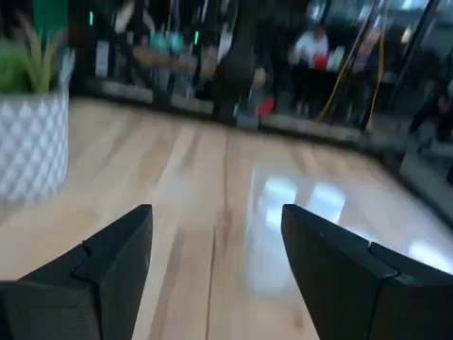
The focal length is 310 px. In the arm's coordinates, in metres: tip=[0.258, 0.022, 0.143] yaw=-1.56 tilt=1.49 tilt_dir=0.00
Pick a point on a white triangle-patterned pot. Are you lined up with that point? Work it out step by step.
White triangle-patterned pot: pixel (3, 130)
Going straight down, the gripper lands: below the picture
Gap right in the picture: about -0.199 m
Gap up in the picture: about 0.202 m
Picture right, in the arm's axes = (cos(yaw), sin(yaw)) = (cos(-1.56), sin(-1.56)) = (0.011, -1.000)
Picture up, in the arm's axes = (-sin(yaw), cos(yaw)) = (1.000, 0.011)
Move = gap right * picture right + gap up * picture up = -0.199 * (0.011, -1.000) + 0.202 * (1.000, 0.011) = (0.200, 0.201) m
Target = tip + move = (0.258, 0.022) + (0.200, 0.201) = (0.458, 0.223) m
Length of the move = sqrt(0.200^2 + 0.201^2) = 0.284 m
Lined up (within 0.02 m)? 0.284 >= 0.02, so no
